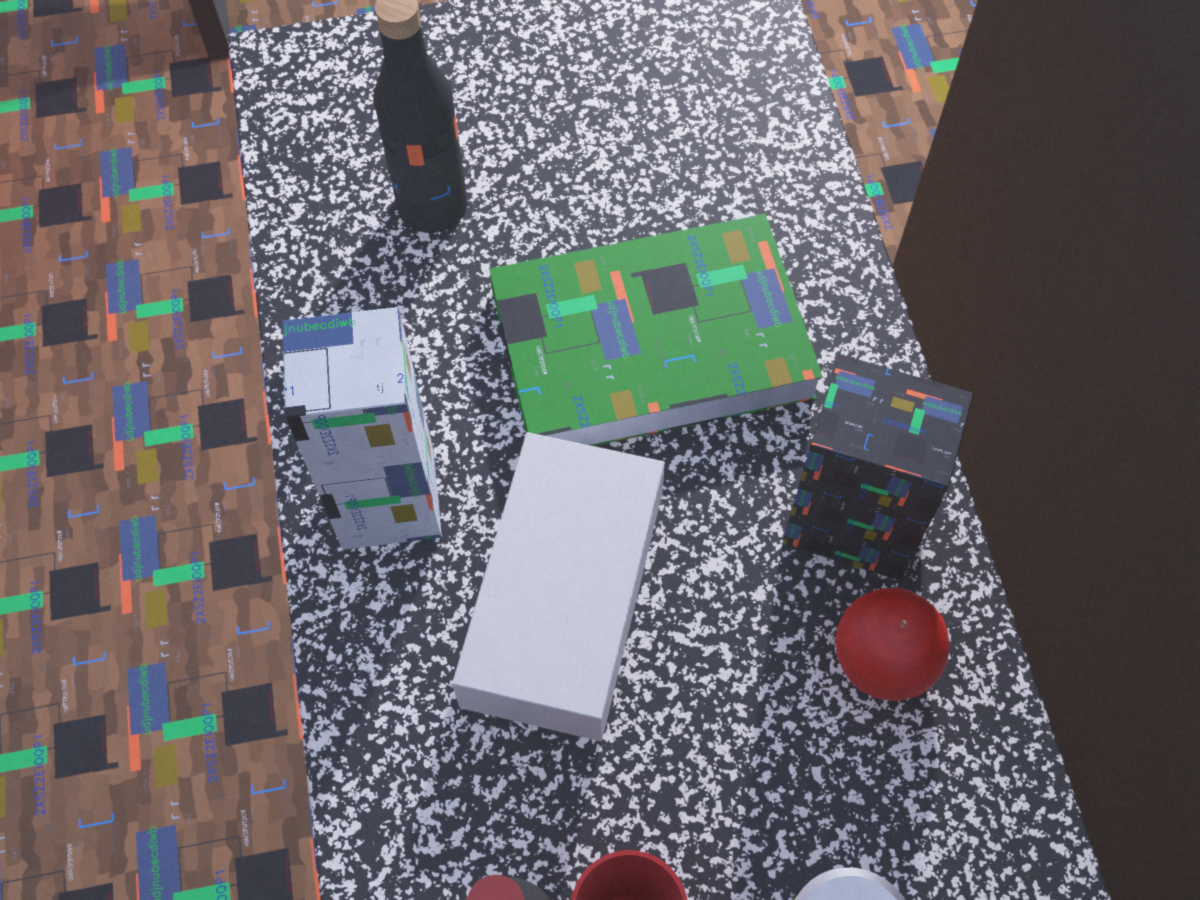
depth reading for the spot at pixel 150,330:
86 inches
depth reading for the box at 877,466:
36 inches
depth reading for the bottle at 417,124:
42 inches
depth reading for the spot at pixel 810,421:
44 inches
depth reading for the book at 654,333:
44 inches
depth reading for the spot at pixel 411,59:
41 inches
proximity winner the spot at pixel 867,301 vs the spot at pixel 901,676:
The spot at pixel 901,676
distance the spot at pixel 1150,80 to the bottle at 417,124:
23 inches
